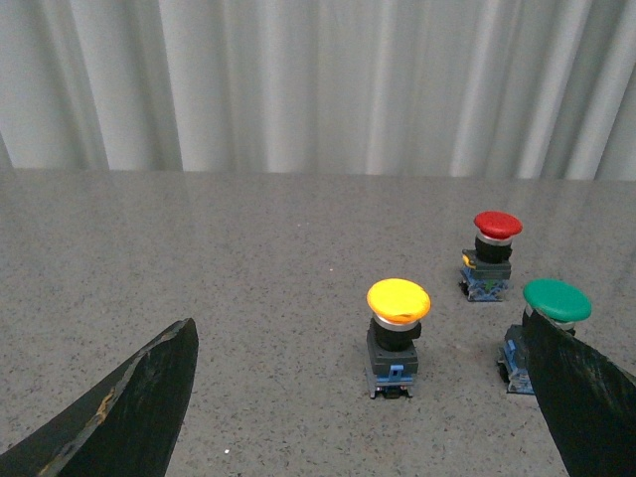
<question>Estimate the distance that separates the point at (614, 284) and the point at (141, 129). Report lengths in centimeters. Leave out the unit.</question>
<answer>68.0</answer>
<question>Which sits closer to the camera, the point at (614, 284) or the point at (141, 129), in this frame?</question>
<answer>point at (614, 284)</answer>
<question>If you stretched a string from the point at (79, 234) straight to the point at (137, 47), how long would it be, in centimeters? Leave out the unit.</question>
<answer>31.9</answer>
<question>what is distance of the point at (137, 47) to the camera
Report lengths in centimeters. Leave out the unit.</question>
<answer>60.0</answer>
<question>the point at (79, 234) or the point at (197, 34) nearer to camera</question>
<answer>point at (79, 234)</answer>
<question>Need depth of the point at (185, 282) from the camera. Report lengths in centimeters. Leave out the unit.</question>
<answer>38.2</answer>
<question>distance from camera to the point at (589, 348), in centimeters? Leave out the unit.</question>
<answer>8.4</answer>
